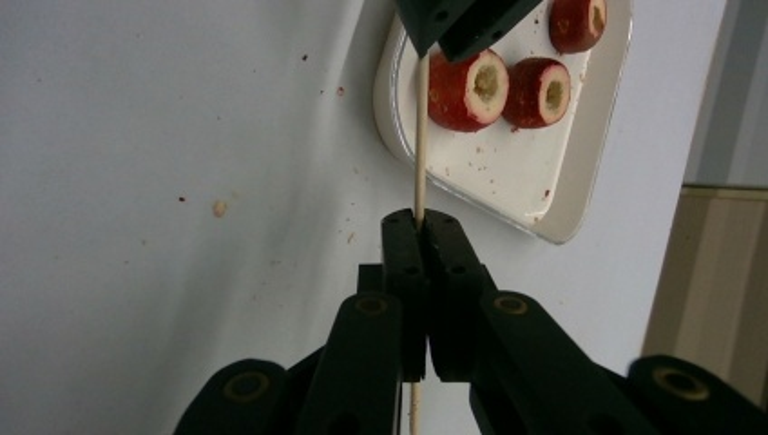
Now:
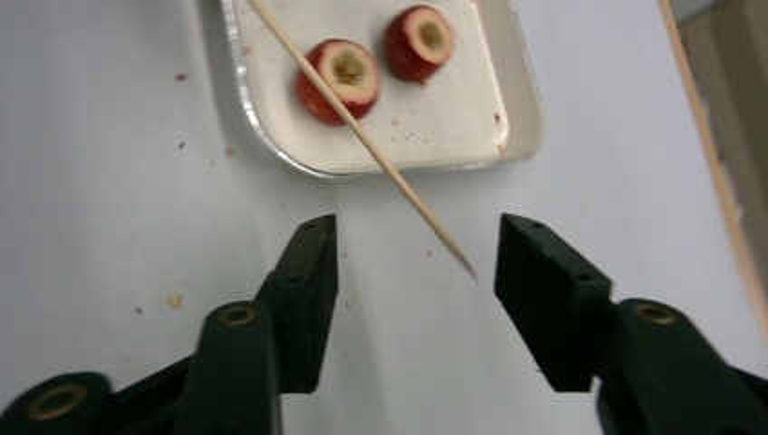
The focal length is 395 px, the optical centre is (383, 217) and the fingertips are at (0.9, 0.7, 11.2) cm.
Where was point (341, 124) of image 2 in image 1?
[446, 126]
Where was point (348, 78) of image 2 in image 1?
[477, 90]
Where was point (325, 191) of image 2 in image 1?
[395, 177]
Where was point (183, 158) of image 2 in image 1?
[300, 71]
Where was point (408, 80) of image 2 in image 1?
[509, 120]
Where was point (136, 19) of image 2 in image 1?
out of view
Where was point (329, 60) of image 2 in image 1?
[479, 65]
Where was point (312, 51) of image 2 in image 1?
[479, 50]
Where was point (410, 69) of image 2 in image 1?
[521, 113]
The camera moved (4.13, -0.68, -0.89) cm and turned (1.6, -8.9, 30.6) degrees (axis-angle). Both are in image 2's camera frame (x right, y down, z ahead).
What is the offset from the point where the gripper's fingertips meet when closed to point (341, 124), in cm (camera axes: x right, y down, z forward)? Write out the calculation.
Same point in image 1: (446, 126)
Lens distortion: small
Corrected for the turn = (446, 126) rotated by (-1.6, 8.9, -30.6) degrees = (453, 99)
Parallax in x = 453 - 341 = 112 px
Pixels from centre = 453 - 383 = 70 px
Depth = (focal length * move right - pixels from centre * move ahead) / parallax = (395 * 4.13 - 70 * (-0.89)) / 112 = (1631.35 - (-62.3)) / 112 = 1693.65 / 112 = 15.1 cm
Right of the camera = (x - centre x) * depth / focal length = (341 - 383) * 15.1 / 395 = -1.6 cm
Down from the camera = (y - centre y) * depth / focal length = (124 - 217) * 15.1 / 395 = -3.6 cm
From the fingertips = (right, down, depth) - fingertips = (-1.6, -3.6, 15.1) - (0.9, 0.7, 11.2) = (-2.5, -4.3, 3.9) cm
Between the fingers? no
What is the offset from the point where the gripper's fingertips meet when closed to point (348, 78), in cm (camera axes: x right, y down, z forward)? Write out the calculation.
Same point in image 1: (477, 90)
Lens distortion: small
Corrected for the turn = (477, 90) rotated by (-1.6, 8.9, -30.6) degrees = (462, 50)
Parallax in x = 462 - 348 = 114 px
Pixels from centre = 462 - 383 = 79 px
Depth = (focal length * move right - pixels from centre * move ahead) / parallax = (395 * 4.13 - 79 * (-0.89)) / 114 = (1631.35 - (-70.31)) / 114 = 1701.66 / 114 = 14.9 cm
Right of the camera = (x - centre x) * depth / focal length = (348 - 383) * 14.9 / 395 = -1.3 cm
Down from the camera = (y - centre y) * depth / focal length = (78 - 217) * 14.9 / 395 = -5.2 cm
From the fingertips = (right, down, depth) - fingertips = (-1.3, -5.2, 14.9) - (0.9, 0.7, 11.2) = (-2.2, -5.9, 3.7) cm
Between the fingers? no
